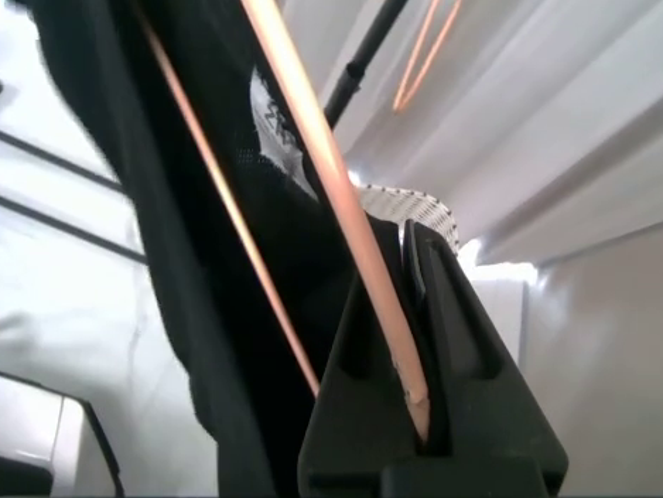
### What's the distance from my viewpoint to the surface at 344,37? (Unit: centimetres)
93.8 cm

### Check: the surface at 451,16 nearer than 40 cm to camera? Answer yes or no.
no

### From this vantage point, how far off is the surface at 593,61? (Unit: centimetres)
77.4 cm

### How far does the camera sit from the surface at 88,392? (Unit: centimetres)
93.9 cm

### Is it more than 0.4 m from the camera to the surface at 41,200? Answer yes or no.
yes

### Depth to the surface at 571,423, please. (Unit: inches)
45.2 in

